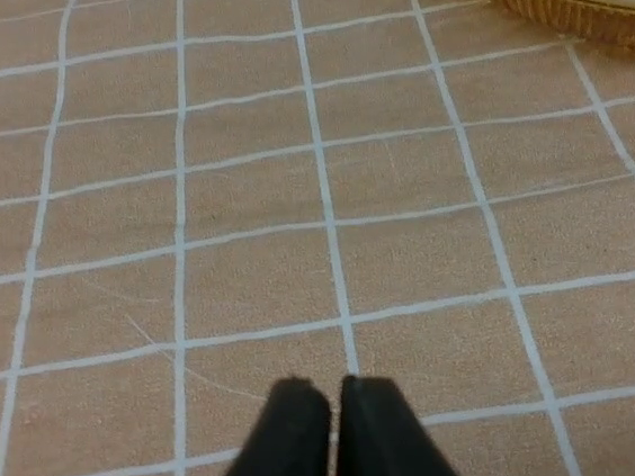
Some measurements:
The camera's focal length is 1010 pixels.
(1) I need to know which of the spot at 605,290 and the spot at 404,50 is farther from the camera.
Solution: The spot at 404,50.
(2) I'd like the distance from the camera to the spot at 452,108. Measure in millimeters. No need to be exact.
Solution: Approx. 354 mm.
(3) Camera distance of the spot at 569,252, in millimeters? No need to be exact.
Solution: Approx. 298 mm.
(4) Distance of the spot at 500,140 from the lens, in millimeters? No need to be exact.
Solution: Approx. 338 mm.
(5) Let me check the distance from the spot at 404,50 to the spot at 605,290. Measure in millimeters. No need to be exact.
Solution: Approx. 140 mm.
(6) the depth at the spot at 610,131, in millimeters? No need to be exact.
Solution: Approx. 335 mm.
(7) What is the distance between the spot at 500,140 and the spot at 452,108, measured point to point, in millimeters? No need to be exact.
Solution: Approx. 25 mm.
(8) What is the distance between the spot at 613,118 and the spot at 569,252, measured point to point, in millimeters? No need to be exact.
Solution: Approx. 66 mm.
